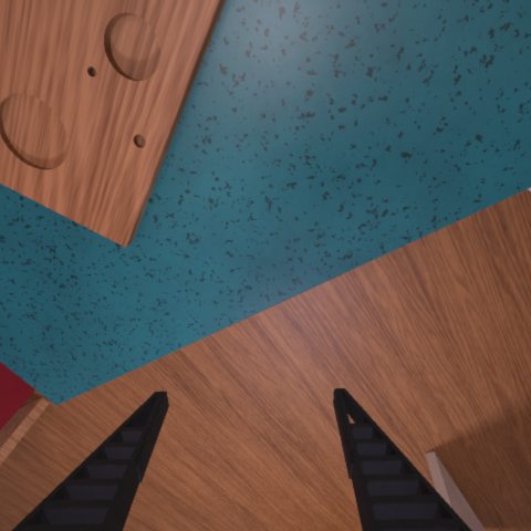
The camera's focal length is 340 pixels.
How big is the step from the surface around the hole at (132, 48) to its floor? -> 0.006 m
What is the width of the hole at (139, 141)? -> 0.007 m
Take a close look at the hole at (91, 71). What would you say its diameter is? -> 0.005 m
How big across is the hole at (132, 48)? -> 0.028 m
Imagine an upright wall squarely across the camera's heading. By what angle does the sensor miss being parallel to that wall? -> 59°
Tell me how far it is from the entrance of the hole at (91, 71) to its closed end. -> 0.005 m
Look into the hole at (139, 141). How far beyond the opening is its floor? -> 0.004 m
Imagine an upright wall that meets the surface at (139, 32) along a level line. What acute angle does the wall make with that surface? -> 90°
